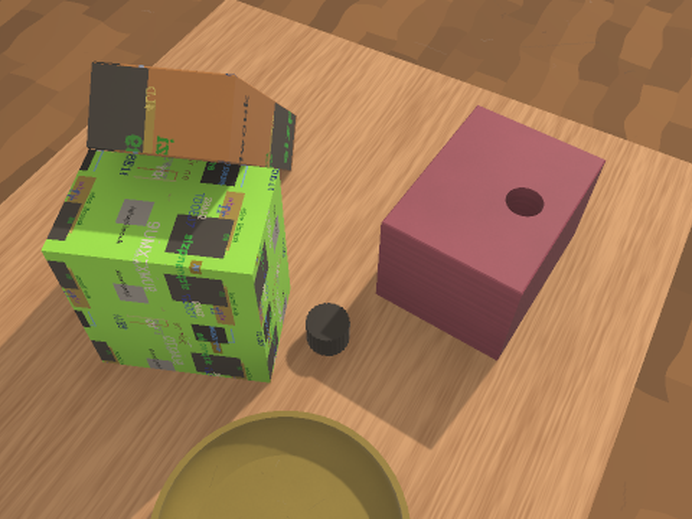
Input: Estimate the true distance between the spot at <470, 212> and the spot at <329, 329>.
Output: 6.9 cm.
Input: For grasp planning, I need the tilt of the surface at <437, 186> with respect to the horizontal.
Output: 0°.
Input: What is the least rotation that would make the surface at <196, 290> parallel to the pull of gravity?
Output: 0°.
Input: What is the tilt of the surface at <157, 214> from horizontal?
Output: 0°.
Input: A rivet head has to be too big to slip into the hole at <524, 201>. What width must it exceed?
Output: 1.4 cm.
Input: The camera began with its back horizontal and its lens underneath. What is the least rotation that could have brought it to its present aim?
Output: 36°.
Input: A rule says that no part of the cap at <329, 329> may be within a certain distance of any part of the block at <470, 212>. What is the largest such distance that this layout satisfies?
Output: 2.0 cm.
